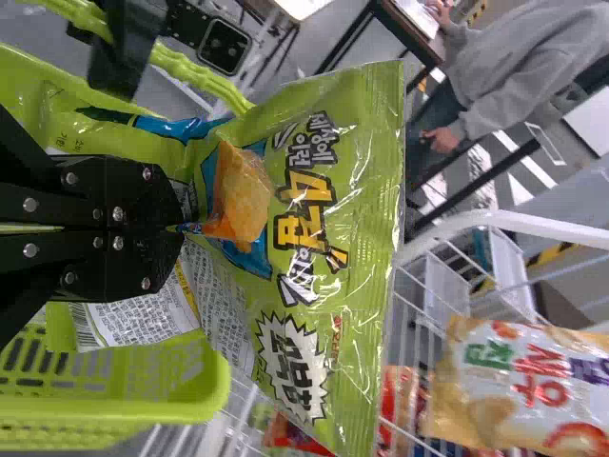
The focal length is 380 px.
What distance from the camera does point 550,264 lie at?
6.175 feet

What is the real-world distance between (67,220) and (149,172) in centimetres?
3.9

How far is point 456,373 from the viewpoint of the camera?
0.432 metres

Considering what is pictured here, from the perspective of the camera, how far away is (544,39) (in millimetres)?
1183

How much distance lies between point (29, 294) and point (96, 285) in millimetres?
19

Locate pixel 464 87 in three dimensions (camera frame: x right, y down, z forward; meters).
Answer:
(0.574, -0.513, 1.370)

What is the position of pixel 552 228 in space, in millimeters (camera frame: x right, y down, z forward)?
(251, 3, 384)

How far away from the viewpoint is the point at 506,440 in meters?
0.378

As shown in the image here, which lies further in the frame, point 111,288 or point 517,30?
point 517,30

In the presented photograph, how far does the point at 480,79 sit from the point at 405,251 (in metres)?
1.134

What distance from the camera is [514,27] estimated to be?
1254 millimetres

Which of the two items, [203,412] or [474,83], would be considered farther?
[474,83]

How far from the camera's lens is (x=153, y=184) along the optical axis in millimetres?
139

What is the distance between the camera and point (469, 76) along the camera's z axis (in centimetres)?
134.8

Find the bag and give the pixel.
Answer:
(333,210)

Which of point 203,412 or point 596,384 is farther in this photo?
point 596,384

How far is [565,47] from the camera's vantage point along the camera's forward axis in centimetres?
112.6

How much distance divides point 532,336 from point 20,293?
48.8cm
